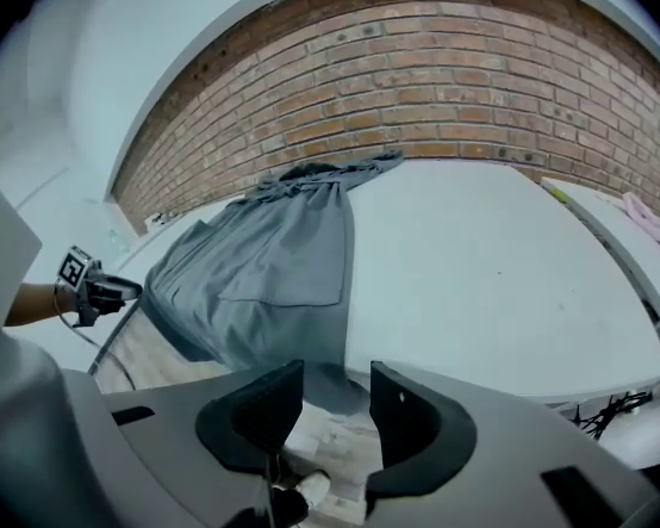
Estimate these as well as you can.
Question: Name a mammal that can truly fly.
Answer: A bat is a mammal that can truly fly.

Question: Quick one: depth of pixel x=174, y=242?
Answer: approx. 33.5 cm

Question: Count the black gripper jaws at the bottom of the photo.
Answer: Two jaws

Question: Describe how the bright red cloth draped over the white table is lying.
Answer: The cloth draped over the white table is grey, not bright red, and it hangs over the table's edge.

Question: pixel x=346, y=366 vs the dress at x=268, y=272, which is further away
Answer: the dress at x=268, y=272

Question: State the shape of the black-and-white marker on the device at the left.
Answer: The marker is square.

